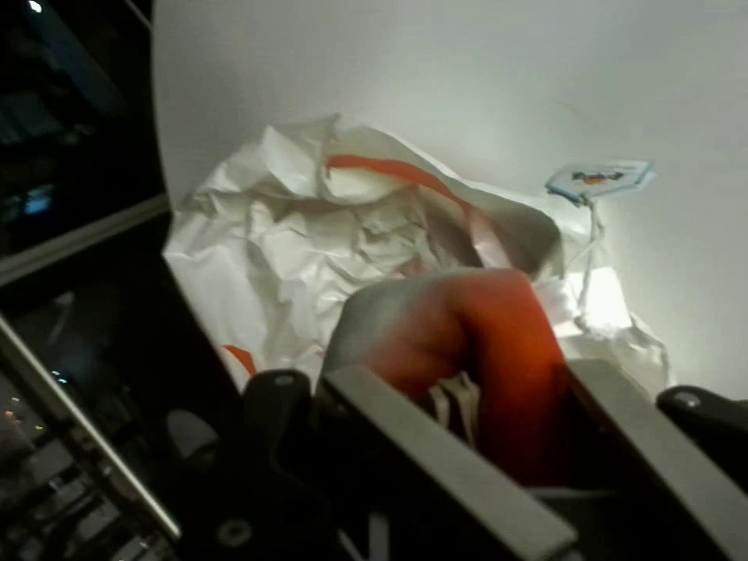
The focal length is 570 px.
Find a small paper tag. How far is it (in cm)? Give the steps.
Pixel: (619, 170)
Endpoints: (546, 186), (654, 177)
Apparent span = sqrt((654 - 546)^2 + (186 - 177)^2) = 108 px
True span: about 6.5 cm
Distance = focal length * true span / apparent span = 570 * 6.5 / 108 = 34.3 cm
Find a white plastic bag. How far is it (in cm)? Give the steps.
Pixel: (328, 213)
Endpoints: (164, 250), (601, 257)
Apparent span = sqrt((601 - 164)^2 + (257 - 250)^2) = 437 px
True span: about 33.7 cm
Distance = focal length * true span / apparent span = 570 * 33.7 / 437 = 44.0 cm
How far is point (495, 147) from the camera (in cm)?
38.3
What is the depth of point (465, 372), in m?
0.139
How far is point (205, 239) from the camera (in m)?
0.456
